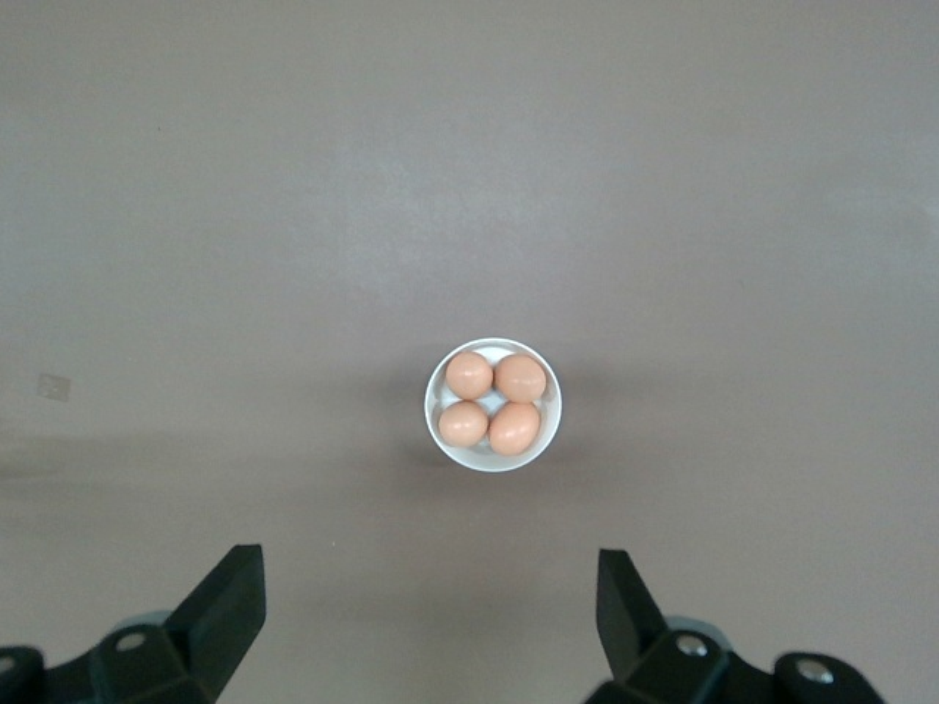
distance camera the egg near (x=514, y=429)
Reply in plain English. The egg near (x=514, y=429) sits about 501 mm away.
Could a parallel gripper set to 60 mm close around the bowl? No
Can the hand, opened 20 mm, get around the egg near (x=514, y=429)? No
